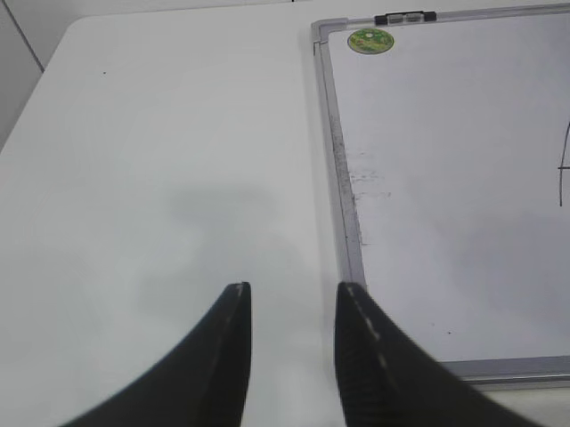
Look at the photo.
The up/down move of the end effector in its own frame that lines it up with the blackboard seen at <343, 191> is 6.4 cm down.
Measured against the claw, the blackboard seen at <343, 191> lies right.
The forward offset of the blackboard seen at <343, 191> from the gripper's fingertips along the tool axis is 28.2 cm.
